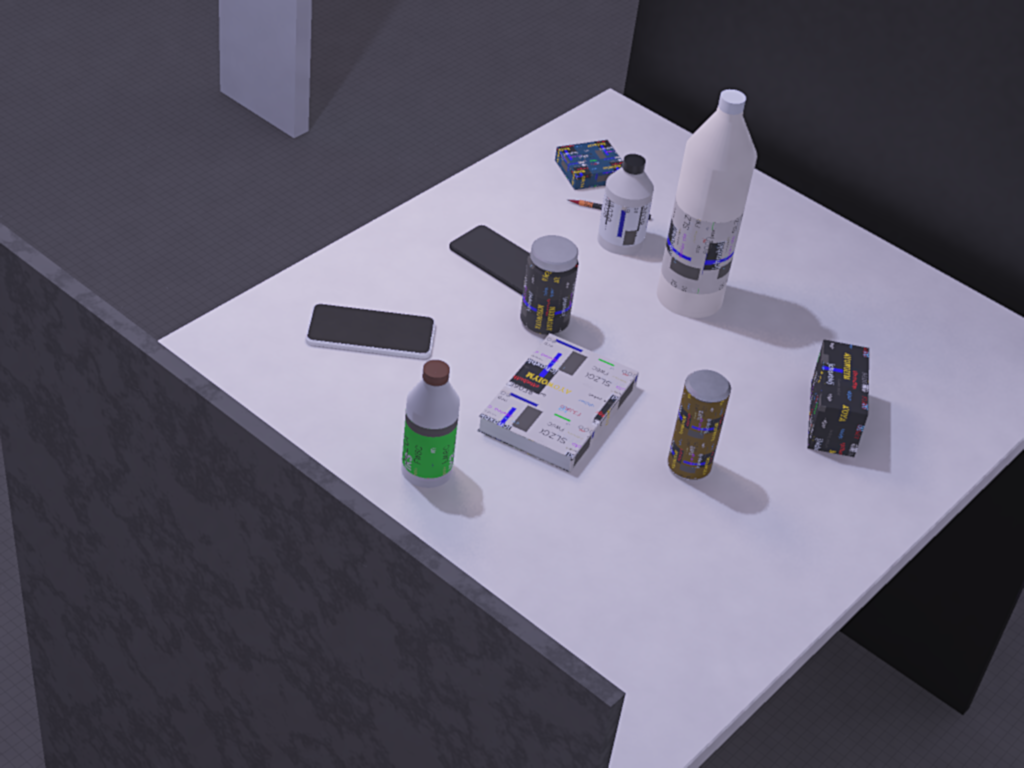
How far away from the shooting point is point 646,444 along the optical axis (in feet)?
6.778

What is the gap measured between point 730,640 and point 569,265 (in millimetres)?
527

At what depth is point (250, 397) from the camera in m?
2.057

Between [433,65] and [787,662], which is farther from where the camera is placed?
[433,65]

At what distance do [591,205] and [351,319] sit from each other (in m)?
0.424

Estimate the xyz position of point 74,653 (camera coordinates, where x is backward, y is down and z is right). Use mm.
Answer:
(-2161, 337, -546)

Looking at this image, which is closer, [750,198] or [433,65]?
[750,198]

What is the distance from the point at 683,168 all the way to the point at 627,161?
0.144 meters

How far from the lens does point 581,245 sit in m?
2.343

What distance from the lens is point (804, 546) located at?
196.8cm

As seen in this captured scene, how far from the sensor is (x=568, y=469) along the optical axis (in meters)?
2.017

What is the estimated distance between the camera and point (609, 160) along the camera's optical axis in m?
2.454

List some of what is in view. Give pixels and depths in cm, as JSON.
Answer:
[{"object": "bottle", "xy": [430, 427], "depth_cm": 191.3}]

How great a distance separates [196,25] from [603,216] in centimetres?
214.1

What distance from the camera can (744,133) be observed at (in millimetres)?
2096

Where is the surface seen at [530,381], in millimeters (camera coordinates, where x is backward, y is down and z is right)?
(-2092, -3, 22)

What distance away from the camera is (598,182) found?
2441 millimetres

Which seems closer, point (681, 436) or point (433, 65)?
point (681, 436)
